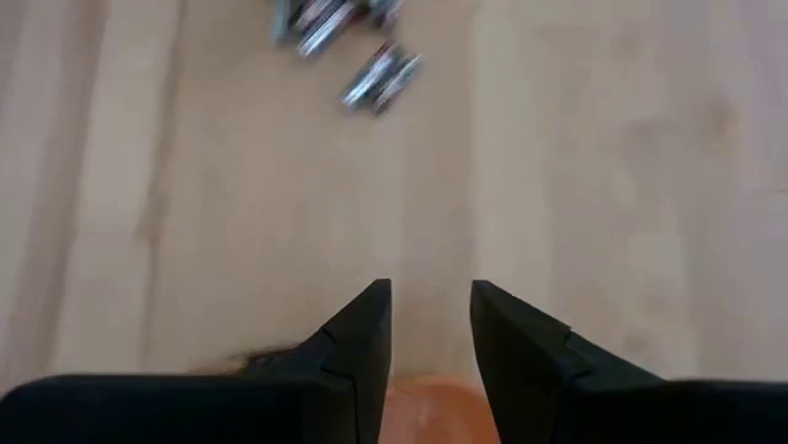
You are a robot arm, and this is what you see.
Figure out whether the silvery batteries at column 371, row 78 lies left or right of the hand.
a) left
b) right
a
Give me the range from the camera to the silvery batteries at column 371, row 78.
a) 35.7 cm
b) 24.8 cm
b
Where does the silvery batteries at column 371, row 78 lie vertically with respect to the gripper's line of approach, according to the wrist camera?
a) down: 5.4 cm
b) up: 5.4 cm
b
